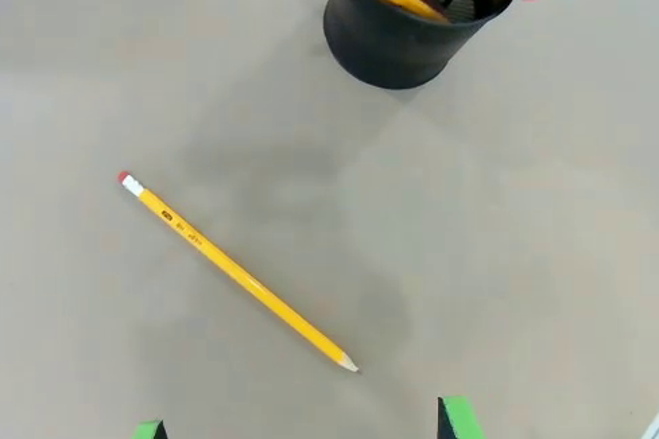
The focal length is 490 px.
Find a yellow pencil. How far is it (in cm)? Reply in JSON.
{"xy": [157, 206], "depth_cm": 27.7}
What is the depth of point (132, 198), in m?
0.28
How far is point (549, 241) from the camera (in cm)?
29.2
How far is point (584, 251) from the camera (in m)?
0.29
